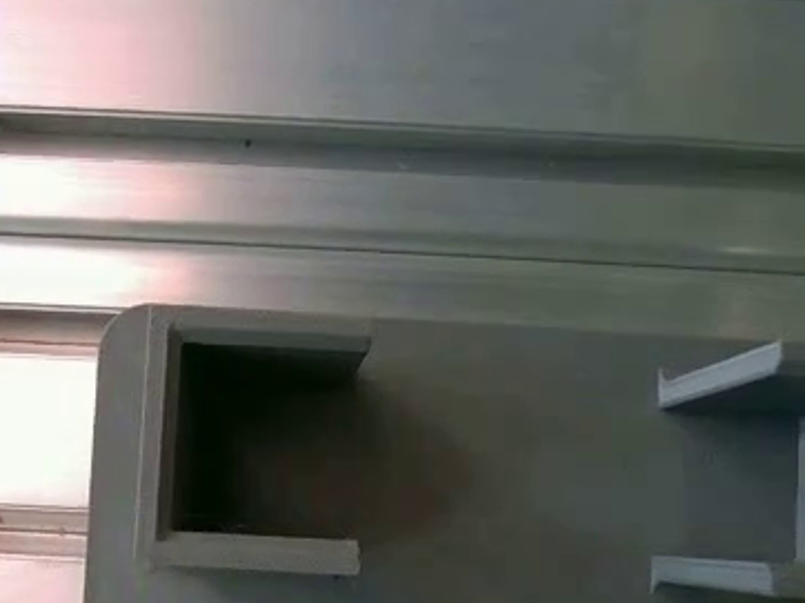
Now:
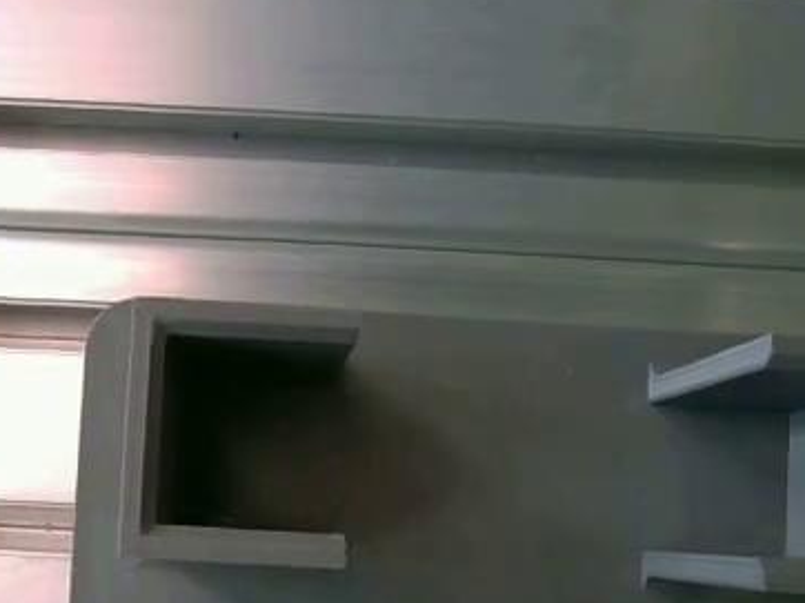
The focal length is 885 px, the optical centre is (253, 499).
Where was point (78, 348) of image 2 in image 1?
[92, 353]
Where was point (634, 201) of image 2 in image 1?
[644, 207]
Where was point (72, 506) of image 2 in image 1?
[85, 511]
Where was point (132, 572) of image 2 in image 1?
[146, 578]
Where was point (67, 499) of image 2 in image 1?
[80, 504]
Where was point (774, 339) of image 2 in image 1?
[784, 345]
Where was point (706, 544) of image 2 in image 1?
[715, 548]
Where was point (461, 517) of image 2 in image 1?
[471, 521]
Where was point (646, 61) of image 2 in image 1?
[654, 68]
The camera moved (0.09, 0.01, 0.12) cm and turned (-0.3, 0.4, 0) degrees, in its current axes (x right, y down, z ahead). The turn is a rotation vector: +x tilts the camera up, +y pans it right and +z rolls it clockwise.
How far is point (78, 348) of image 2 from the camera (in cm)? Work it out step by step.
Match in image 1: (92, 353)
Lens distortion: small
Corrected for the turn = (92, 353) rotated by (0.3, -0.4, 0) degrees = (85, 348)
Shift in x = 85 − 78 = 7 px, too small to triangulate
Depth ≈ 17.6 cm
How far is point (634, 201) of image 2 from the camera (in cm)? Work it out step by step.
Match in image 1: (644, 207)
Lens distortion: small
Corrected for the turn = (644, 207) rotated by (0.3, -0.4, 0) degrees = (637, 203)
Shift in x = 637 − 634 = 3 px, too small to triangulate
Depth ≈ 17.5 cm
